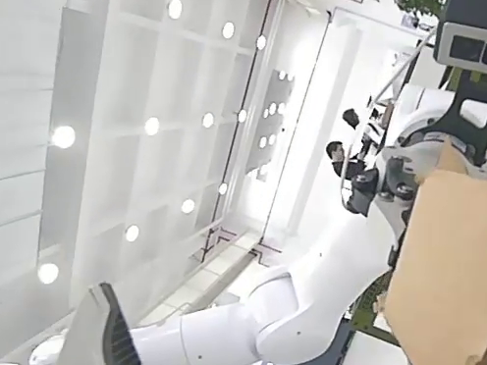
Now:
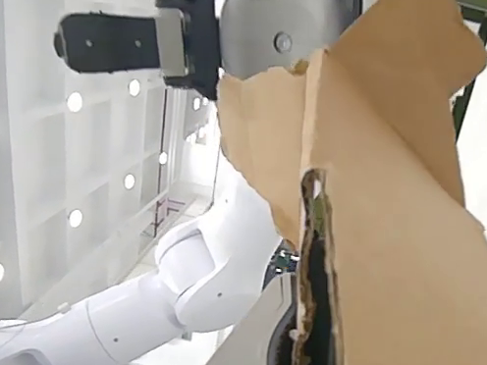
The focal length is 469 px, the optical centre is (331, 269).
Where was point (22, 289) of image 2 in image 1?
[70, 292]
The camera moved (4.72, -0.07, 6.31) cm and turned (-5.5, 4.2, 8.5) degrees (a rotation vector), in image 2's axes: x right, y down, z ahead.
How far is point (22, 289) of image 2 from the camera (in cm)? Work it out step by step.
Match in image 1: (70, 292)
Lens distortion: too large to triangulate
Estimated depth ≈ 456.4 cm
